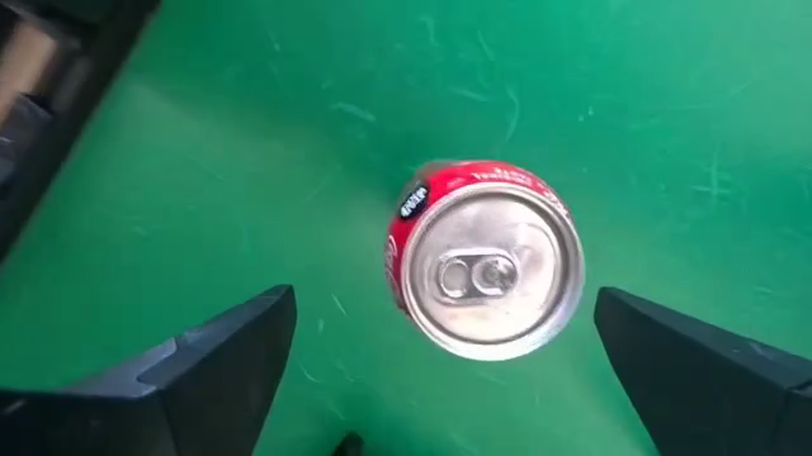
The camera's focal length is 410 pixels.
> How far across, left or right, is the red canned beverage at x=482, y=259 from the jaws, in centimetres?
The TCP must translate sideways to align with the red canned beverage at x=482, y=259, by 1.1 centimetres to the right.
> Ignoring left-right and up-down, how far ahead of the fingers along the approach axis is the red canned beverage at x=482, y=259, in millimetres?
The approach depth from the fingertips to the red canned beverage at x=482, y=259 is about 15 millimetres.
